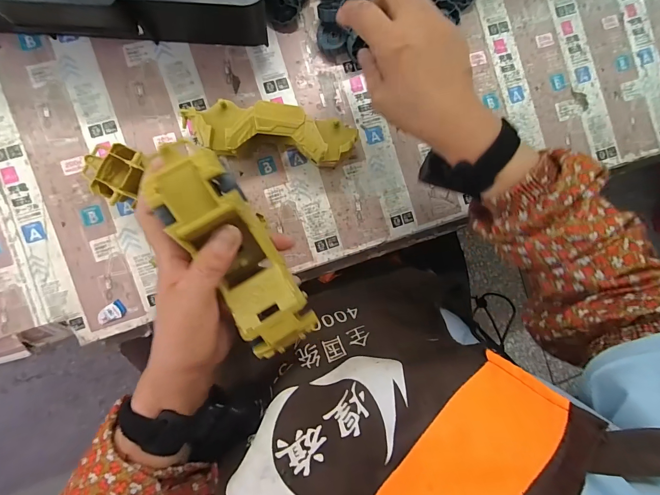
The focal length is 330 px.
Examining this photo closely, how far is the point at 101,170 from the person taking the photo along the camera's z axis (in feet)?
1.096

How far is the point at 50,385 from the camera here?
3.570 ft

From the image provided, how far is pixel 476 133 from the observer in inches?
10.40

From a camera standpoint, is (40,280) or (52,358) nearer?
(40,280)

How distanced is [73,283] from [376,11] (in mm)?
399

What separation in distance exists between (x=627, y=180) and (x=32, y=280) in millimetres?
1400

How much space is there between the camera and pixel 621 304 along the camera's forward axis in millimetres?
253

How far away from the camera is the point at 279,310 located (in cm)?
25.3

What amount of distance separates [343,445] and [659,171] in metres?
1.169

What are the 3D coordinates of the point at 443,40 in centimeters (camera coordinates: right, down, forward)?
(9.1, -16.5, 25.7)

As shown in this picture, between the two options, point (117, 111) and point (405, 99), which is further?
point (117, 111)

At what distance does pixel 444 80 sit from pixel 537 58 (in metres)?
0.244

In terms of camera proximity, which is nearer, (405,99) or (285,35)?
(405,99)

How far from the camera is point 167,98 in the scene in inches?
14.58

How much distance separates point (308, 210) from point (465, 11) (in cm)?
31.1

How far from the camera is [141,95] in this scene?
0.368 m

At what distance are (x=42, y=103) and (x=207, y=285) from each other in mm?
303

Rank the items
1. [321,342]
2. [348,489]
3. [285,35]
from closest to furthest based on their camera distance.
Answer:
[348,489] → [321,342] → [285,35]

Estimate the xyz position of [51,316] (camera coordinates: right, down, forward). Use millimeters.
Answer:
(-293, 72, 369)

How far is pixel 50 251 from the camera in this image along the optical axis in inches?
14.47

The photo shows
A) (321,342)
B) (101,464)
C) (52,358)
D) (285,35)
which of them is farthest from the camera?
(52,358)

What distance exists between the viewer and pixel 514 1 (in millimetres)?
397

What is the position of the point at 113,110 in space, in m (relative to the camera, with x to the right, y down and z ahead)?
(-0.231, -0.148, 0.365)
